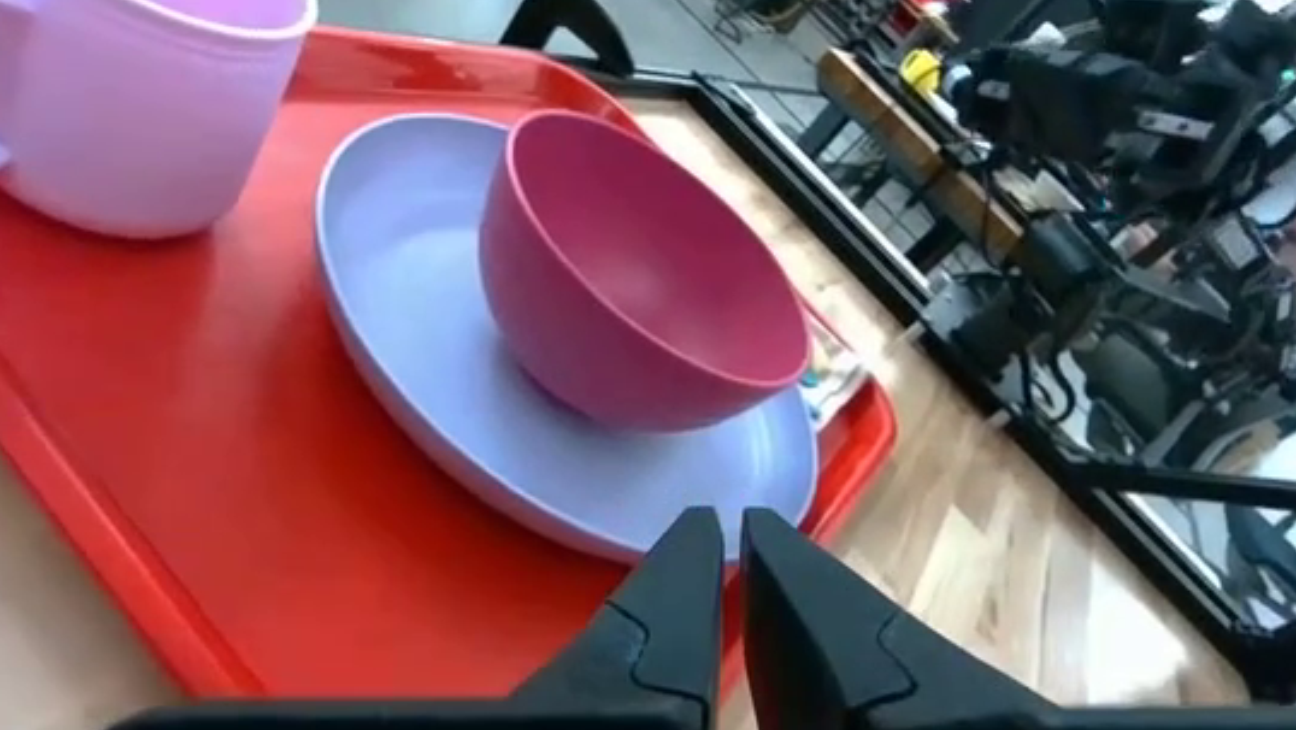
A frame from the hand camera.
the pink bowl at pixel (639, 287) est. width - 0.122 m.
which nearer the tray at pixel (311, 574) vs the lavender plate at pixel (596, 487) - The tray.
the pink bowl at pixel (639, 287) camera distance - 0.371 m.
